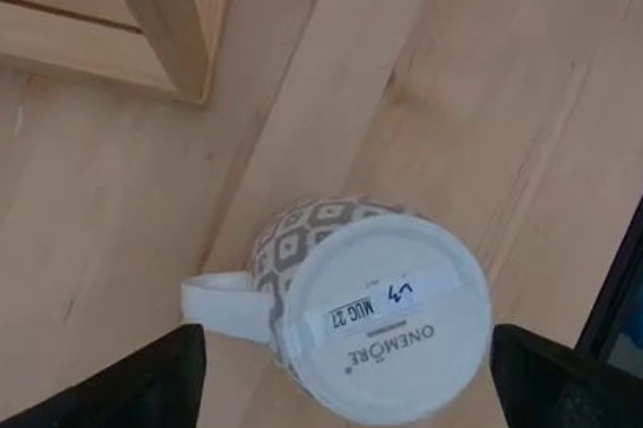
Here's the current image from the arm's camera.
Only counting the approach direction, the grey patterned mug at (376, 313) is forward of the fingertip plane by 0.044 meters.
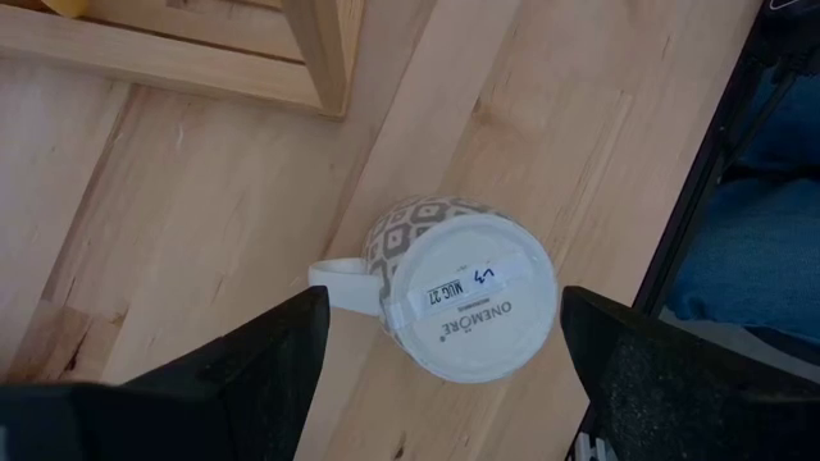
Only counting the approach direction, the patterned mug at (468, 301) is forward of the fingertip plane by 0.042 meters.
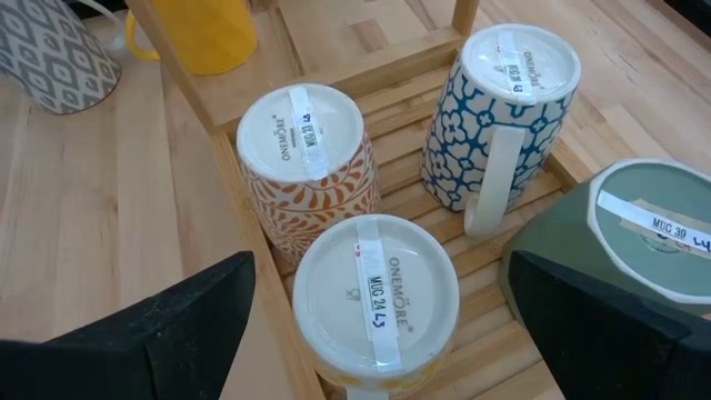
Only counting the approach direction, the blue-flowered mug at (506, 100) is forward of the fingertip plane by 0.097 meters.
